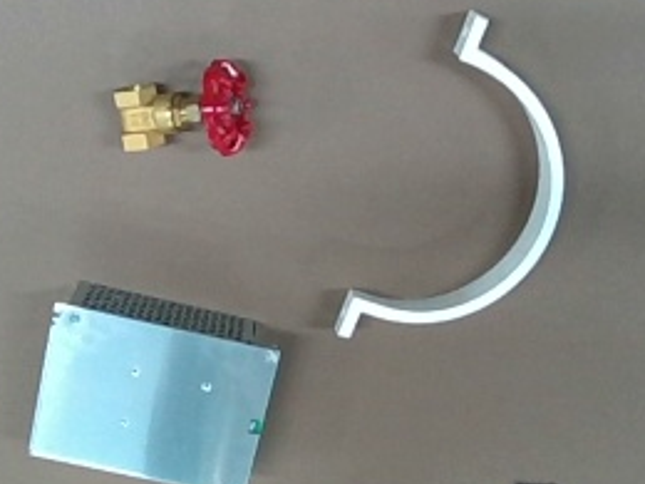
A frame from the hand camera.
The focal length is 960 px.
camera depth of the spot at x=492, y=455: 61.7 centimeters.
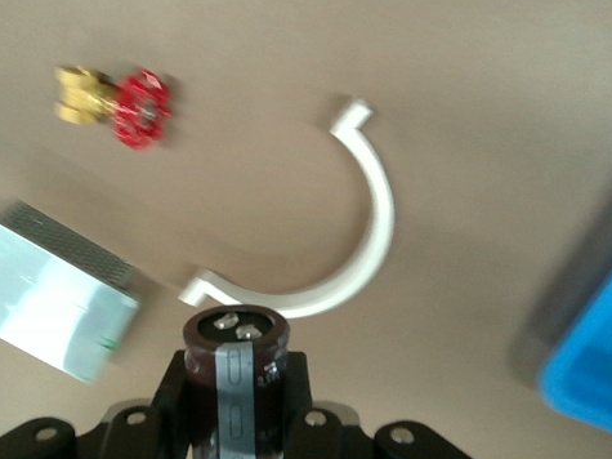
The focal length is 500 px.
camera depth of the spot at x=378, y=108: 34.3 centimeters.
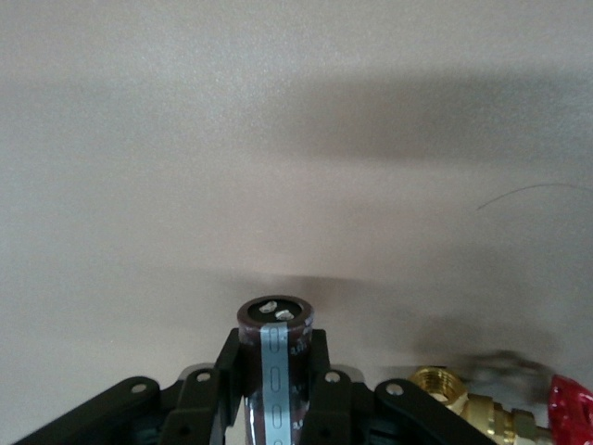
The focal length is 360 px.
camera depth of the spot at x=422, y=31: 13.4 centimeters.
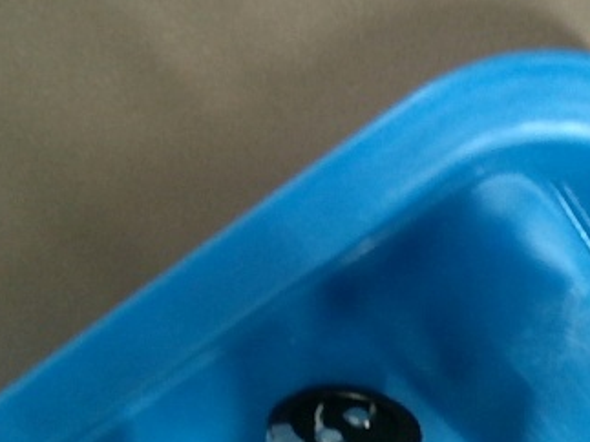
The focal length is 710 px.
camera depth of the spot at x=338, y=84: 13.5 centimeters.
